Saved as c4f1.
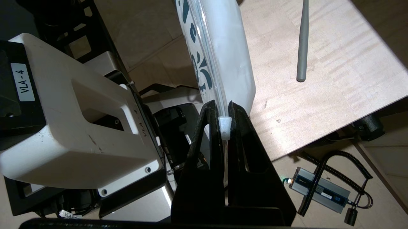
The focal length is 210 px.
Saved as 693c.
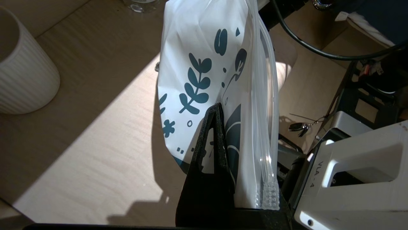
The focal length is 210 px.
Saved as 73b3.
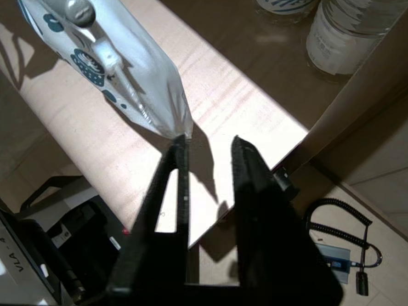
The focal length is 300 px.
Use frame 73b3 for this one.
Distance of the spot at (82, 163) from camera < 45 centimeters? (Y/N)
Y
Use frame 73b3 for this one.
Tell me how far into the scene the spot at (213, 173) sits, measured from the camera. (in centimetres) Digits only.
30.5
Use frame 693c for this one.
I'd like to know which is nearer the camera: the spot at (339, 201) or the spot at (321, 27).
spot at (339, 201)
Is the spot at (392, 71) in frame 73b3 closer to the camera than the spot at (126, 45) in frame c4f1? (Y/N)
Y
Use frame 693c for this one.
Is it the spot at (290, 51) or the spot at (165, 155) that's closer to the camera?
spot at (165, 155)
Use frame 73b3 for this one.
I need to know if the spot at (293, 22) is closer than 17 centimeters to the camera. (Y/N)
N
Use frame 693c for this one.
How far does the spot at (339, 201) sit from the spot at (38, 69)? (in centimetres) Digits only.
45.8
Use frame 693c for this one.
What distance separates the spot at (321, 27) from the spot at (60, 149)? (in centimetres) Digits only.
172.0
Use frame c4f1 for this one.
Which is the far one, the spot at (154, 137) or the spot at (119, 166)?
spot at (154, 137)
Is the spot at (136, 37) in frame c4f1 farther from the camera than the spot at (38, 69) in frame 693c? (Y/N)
Y
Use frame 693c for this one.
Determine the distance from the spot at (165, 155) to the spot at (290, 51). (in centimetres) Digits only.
31.0
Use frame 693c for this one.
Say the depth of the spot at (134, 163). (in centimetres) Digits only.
27.5
